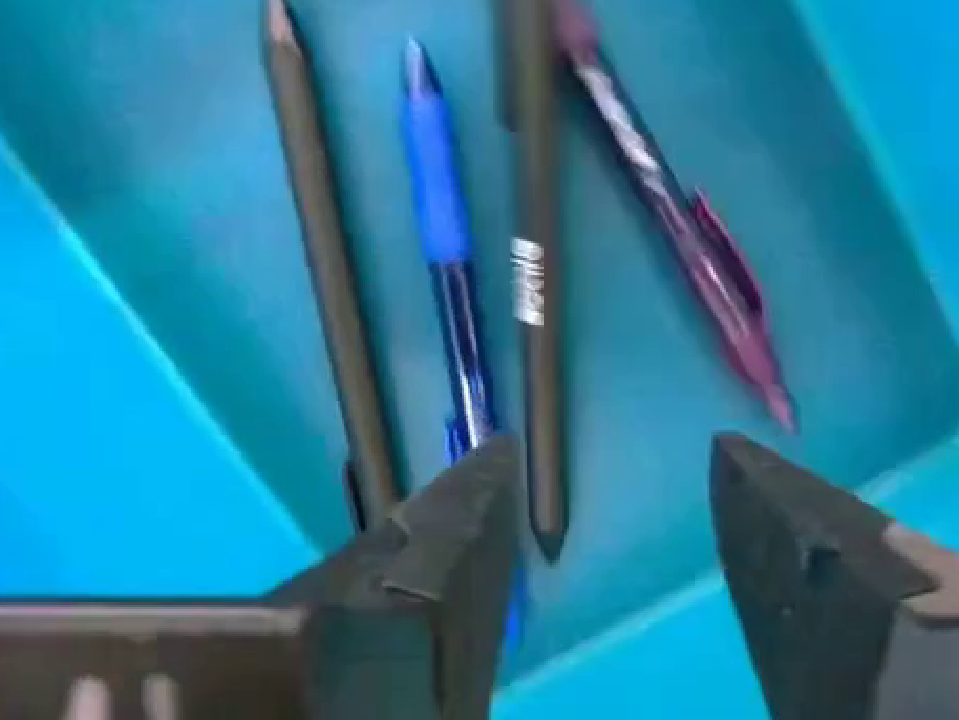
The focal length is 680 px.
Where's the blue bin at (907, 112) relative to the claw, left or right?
right

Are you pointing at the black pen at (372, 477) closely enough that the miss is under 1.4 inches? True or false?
false

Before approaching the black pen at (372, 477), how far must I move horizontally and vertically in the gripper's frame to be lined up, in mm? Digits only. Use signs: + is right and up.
[-57, -30]

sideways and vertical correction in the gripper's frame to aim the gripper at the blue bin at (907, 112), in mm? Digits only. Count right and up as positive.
[61, 54]

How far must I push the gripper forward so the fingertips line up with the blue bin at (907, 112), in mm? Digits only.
52

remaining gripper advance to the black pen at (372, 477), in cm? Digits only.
4.7

